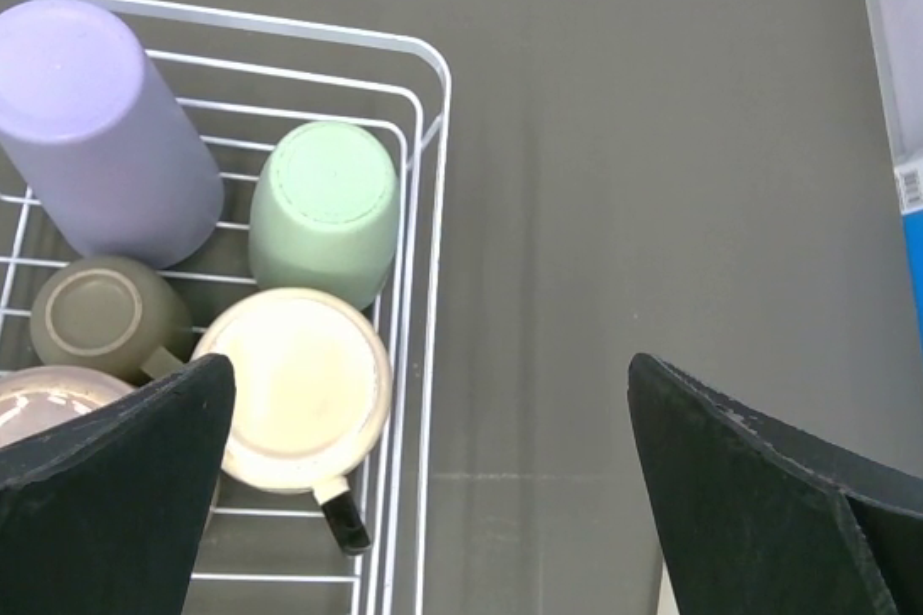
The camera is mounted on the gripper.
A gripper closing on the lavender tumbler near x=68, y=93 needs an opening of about 7 cm.
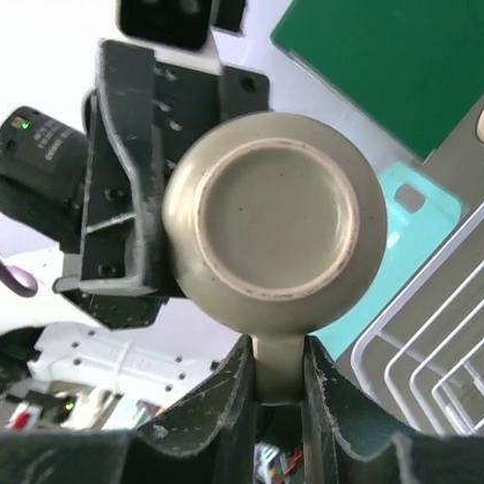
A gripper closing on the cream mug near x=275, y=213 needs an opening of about 6 cm.
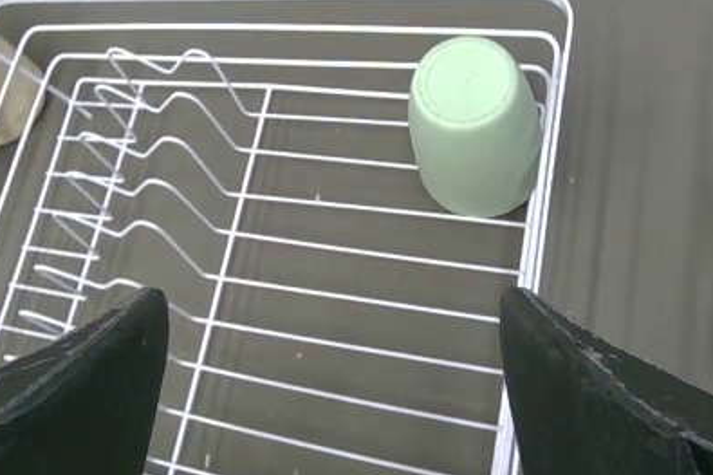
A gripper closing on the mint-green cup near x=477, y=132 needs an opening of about 7 cm.
